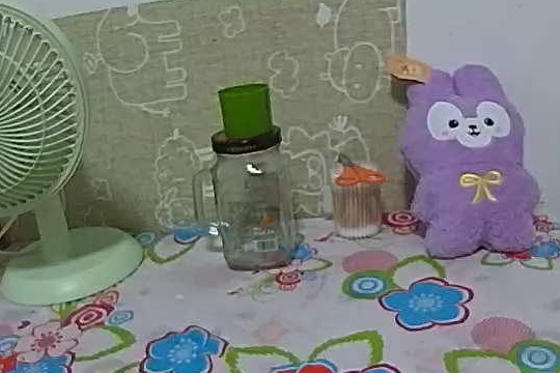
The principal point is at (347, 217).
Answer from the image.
[request] What are the camera-frame x, y, z coordinates of the purple plush rabbit, in m? The axes are x right, y up, z backward.
[reply] (0.122, 0.100, -0.654)
